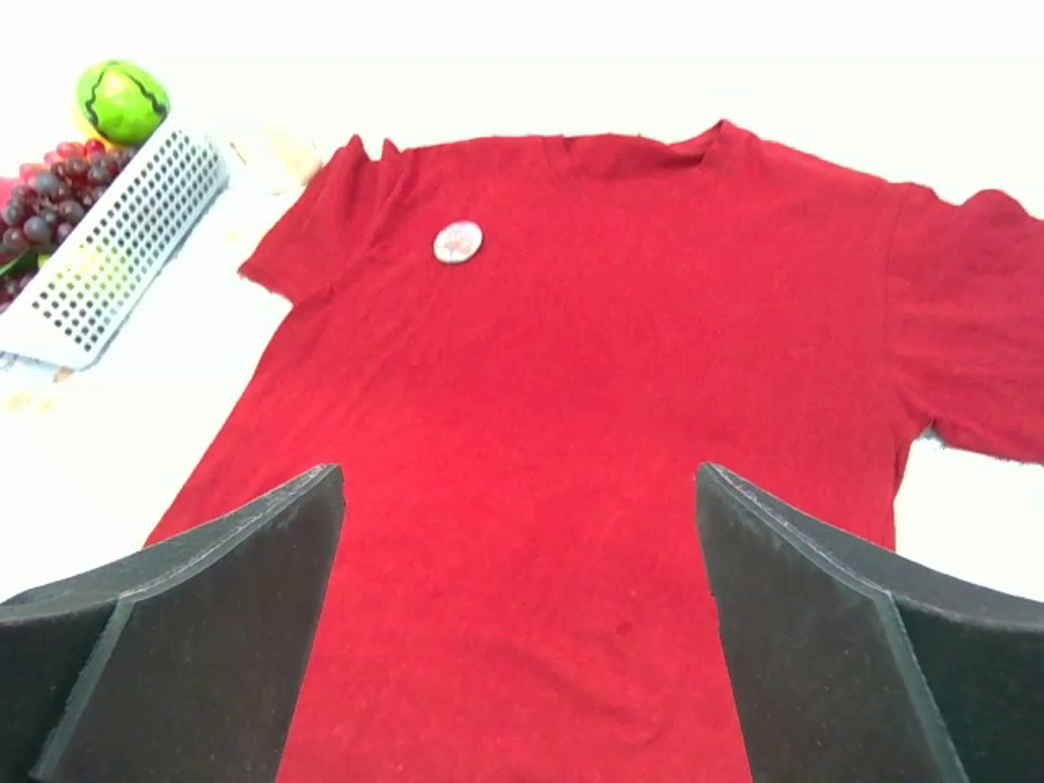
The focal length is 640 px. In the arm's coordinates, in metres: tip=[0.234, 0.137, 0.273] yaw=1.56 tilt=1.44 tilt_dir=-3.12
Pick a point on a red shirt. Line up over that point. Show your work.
Red shirt: pixel (734, 300)
Spot straight below the gripper: (632, 670)
Gap right in the picture ≈ 0.097 m
Gap up in the picture ≈ 0.247 m
Picture right, in the arm's axes = (cos(yaw), sin(yaw)) = (cos(1.56), sin(1.56)) = (0.011, 1.000)
Picture up, in the arm's axes = (-sin(yaw), cos(yaw)) = (-1.000, 0.011)
Move = gap right · picture right + gap up · picture up = 0.097 · (0.011, 1.000) + 0.247 · (-1.000, 0.011) = (-0.246, 0.100) m
Target = tip + move = (0.234, 0.137) + (-0.246, 0.100) = (-0.012, 0.237) m
Distance to move = √((-0.246)² + 0.100²) = 0.266 m
Lined up before moving (within 0.02 m)? 0.266 ≥ 0.02, so no
